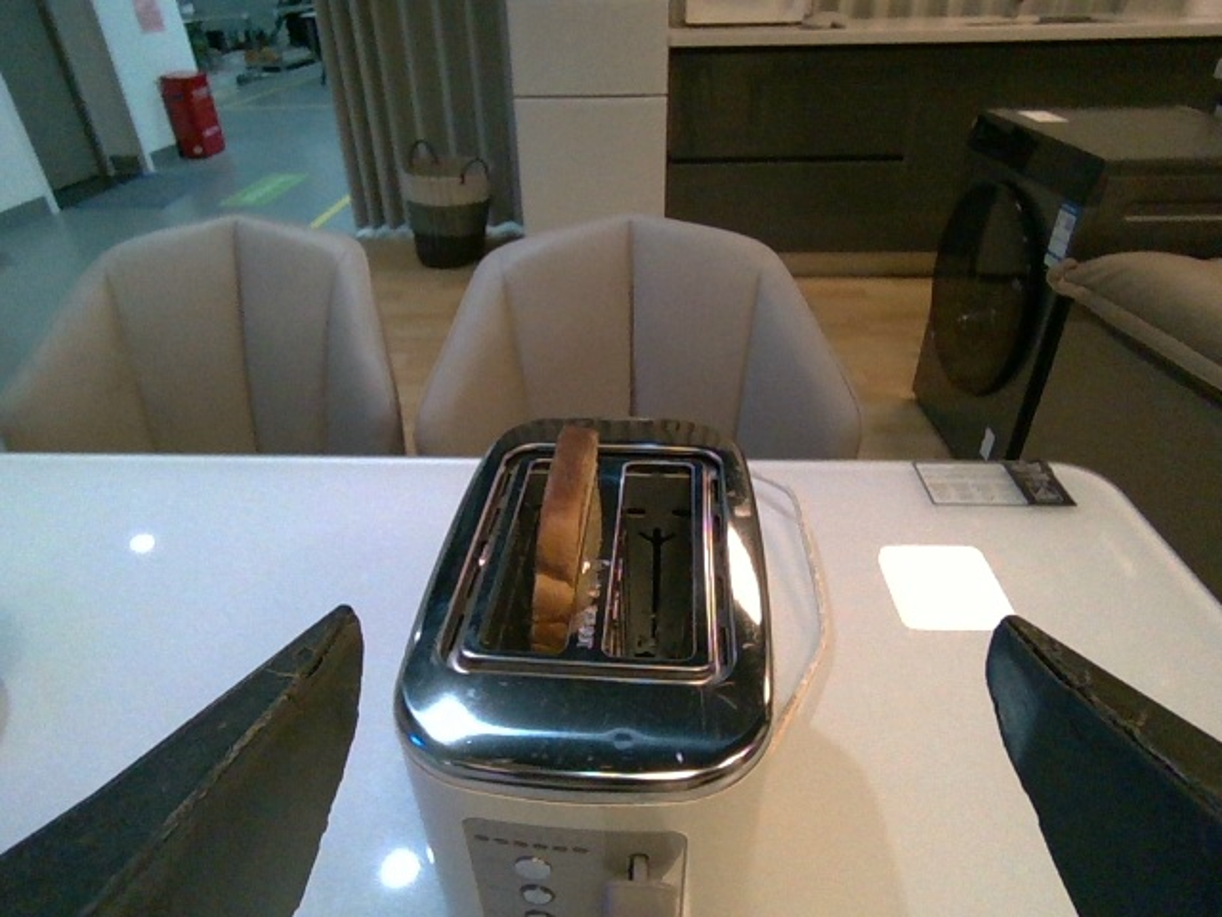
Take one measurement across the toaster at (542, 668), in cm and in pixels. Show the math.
Real size ≈ 14.8 cm
Edges: (401, 668), (772, 668)
Size in the image = 772 - 401 = 371 px
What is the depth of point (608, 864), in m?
0.286
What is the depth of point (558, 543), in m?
0.333
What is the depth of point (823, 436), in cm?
84.4
